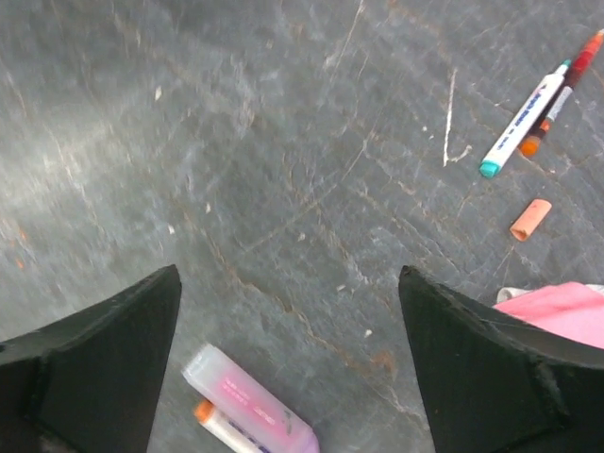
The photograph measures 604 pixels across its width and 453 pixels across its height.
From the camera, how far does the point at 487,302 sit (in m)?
0.273

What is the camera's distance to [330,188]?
254 millimetres

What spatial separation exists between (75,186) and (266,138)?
111mm

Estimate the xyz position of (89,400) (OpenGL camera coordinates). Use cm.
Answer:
(-4.4, -3.6, -8.2)

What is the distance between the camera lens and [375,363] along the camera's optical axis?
0.252 m

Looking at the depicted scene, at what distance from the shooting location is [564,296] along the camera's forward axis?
26.2cm

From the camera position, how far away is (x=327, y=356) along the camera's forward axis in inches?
9.66

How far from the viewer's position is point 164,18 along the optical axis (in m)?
0.239

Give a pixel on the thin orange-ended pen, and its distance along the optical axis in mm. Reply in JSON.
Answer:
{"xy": [214, 419], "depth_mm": 216}

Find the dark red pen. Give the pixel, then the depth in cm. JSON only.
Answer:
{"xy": [568, 87], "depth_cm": 29.5}

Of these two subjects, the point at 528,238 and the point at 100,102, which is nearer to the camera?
the point at 100,102

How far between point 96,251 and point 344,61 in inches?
7.45

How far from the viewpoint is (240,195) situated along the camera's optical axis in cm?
24.1

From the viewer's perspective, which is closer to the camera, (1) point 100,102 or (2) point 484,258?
(1) point 100,102

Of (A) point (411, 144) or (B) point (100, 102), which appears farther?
(A) point (411, 144)

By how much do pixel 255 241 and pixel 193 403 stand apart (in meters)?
0.097

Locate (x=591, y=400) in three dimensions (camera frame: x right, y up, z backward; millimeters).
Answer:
(39, -23, -55)

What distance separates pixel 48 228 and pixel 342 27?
214 millimetres

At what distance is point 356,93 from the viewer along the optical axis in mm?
263
